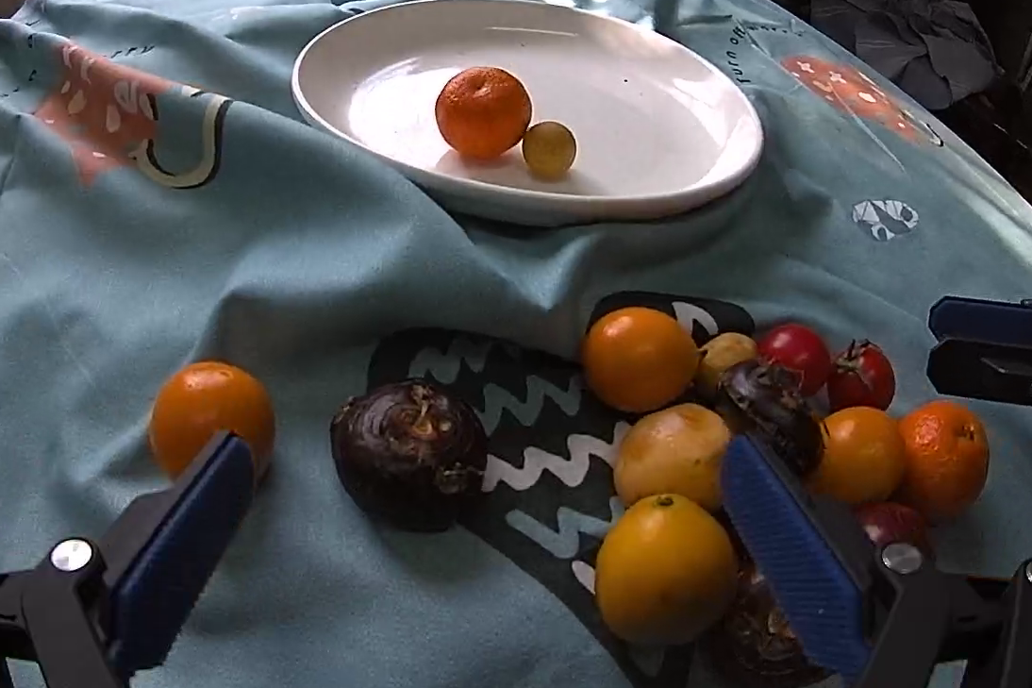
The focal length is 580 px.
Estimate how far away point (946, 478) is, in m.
0.141
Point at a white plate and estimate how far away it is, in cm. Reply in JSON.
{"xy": [674, 200], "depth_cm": 21.8}
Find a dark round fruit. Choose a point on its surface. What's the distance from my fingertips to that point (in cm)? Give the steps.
Where the fingertips would meet: at (483, 420), depth ≈ 13.1 cm
Dark round fruit: at (410, 455), depth ≈ 14.7 cm
Forward = object depth - fingertip depth = 14.7 - 13.1 = 1.6 cm
Right of the fingertips ≈ -1.9 cm
Down from the fingertips ≈ 1.5 cm
Total distance = √(forward² + right² + down²) = √(1.6² + (-1.9)² + 1.5²) = 2.9 cm
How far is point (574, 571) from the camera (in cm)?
14.8
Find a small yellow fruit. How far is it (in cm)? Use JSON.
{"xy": [549, 150], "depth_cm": 25.8}
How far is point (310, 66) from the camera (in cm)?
28.9
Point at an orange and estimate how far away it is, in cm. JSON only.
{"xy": [208, 412], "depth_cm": 14.1}
